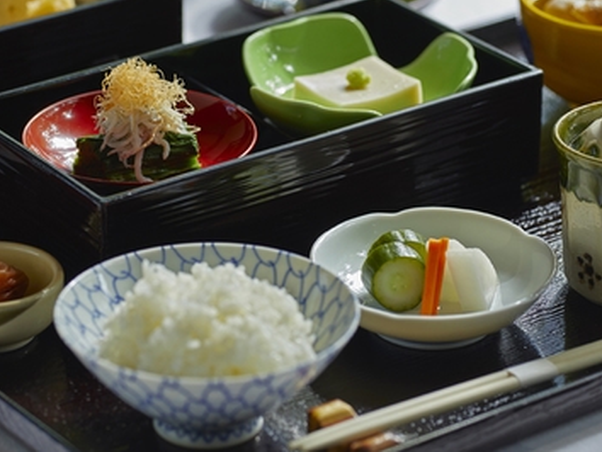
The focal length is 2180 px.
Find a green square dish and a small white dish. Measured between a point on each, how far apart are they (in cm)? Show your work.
Green square dish: at (332, 53), depth ≈ 99.8 cm
Small white dish: at (465, 228), depth ≈ 86.6 cm
Offset across the image ≈ 8.8 cm
Depth offset = 99.8 - 86.6 = 13.2 cm
Distance = sqrt(offset across the image^2 + depth offset^2) = sqrt(8.8^2 + 13.2^2) = 15.9 cm
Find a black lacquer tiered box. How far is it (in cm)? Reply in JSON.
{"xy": [276, 169], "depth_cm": 85.6}
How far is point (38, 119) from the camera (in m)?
0.909
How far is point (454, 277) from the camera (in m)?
0.818
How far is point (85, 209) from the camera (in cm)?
83.0
